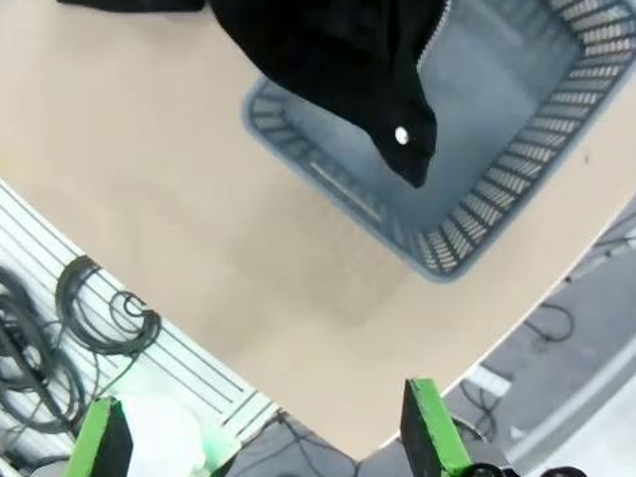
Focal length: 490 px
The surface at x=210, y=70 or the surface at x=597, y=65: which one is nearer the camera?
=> The surface at x=597, y=65
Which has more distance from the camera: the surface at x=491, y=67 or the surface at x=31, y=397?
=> The surface at x=31, y=397
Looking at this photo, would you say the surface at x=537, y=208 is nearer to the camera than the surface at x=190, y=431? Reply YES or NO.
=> YES
